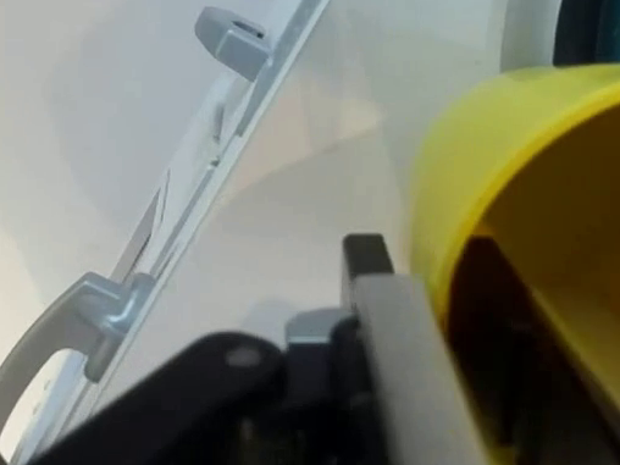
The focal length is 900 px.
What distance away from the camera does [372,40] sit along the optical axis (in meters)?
0.196

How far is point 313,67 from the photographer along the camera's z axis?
197 mm

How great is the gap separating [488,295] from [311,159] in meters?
0.061

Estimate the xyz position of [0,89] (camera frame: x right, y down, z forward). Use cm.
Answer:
(-21.7, -10.0, 61.0)

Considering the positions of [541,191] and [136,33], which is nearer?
[541,191]

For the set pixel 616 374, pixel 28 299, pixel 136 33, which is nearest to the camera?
pixel 616 374

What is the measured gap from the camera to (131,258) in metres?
0.544

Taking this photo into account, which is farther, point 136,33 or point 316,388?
point 136,33

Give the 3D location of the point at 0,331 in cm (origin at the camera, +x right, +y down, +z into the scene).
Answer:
(-23.0, 7.3, 66.1)

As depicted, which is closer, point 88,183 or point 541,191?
point 541,191

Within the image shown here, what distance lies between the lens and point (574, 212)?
0.675 feet

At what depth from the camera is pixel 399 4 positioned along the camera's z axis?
0.637 feet

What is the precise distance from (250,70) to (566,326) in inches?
7.98

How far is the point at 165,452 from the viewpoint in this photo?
0.318ft

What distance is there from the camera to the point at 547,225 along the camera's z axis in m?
0.208

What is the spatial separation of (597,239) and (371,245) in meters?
0.068

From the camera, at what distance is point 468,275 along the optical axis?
17.0 cm

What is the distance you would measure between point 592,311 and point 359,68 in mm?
84

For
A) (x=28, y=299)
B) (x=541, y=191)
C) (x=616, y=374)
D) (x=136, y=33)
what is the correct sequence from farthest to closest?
(x=28, y=299) → (x=136, y=33) → (x=541, y=191) → (x=616, y=374)

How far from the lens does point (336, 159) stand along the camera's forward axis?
0.665 feet

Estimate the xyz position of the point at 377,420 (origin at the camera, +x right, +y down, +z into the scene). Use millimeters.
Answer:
(7, 21, 102)

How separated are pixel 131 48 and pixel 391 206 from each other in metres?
0.437
